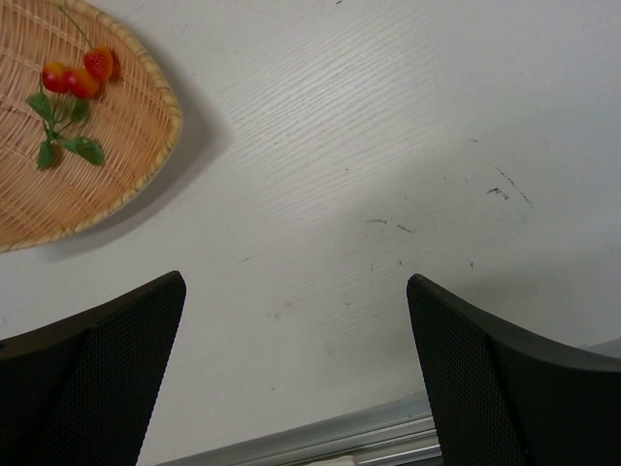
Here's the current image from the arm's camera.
The estimated depth of the fake fruits at x=82, y=73 from the camera is 309 millimeters.
The z-distance from the camera to the fruit bowl at x=116, y=165 is 328 millimeters.
In this image, the depth of the rail at x=320, y=437 is roughly 334 millimeters.
As the crow flies, the fruit bowl at x=116, y=165 to the fake fruits at x=82, y=73 is 77 millimeters.
The real-world distance between pixel x=427, y=288 and the rail at x=320, y=437 is approximately 264 millimeters.
In camera coordinates, pixel x=487, y=79 has a depth of 254 millimeters.
Of pixel x=269, y=43 and pixel x=31, y=272, the shallower in depth is pixel x=269, y=43.
Taking depth into account, pixel x=269, y=43 and pixel x=509, y=252 are 236 millimeters apart.
